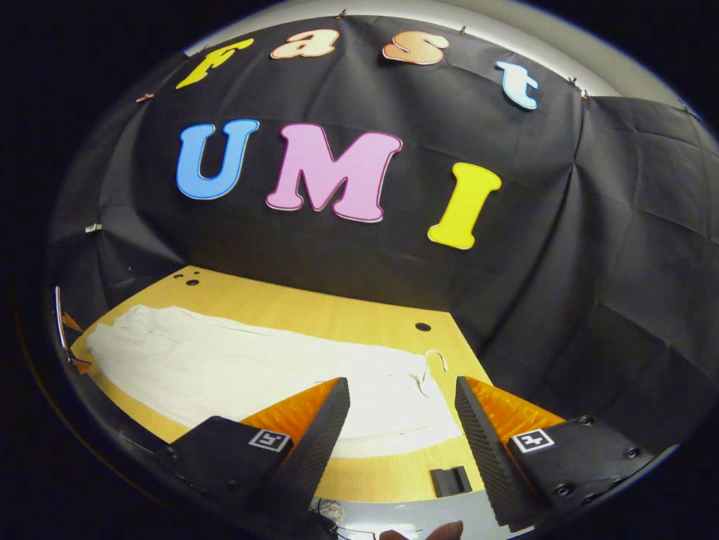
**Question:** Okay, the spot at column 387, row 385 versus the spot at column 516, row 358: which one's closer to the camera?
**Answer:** The spot at column 387, row 385.

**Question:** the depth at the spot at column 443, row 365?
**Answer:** 54.6cm.

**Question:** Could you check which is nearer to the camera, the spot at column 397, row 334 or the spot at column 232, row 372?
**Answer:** The spot at column 232, row 372.

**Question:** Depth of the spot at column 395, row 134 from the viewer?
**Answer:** 59.2cm.

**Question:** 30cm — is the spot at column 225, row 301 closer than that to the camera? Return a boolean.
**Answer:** False

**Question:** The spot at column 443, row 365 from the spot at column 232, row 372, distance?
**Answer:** 50.2cm.

